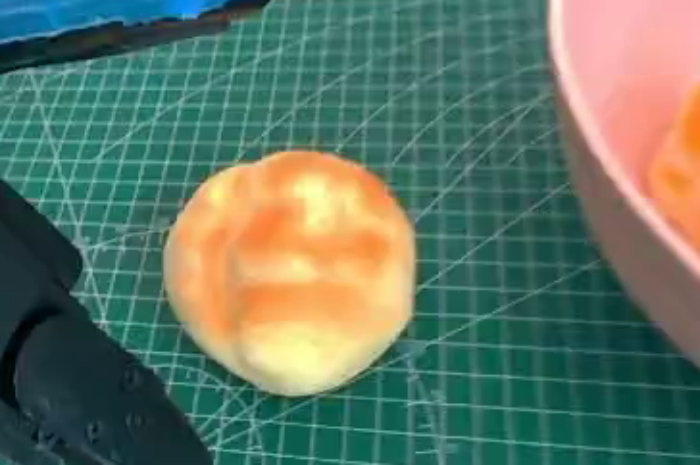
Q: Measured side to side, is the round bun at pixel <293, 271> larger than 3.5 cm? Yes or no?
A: yes
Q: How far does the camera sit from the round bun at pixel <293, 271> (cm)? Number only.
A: 20.8
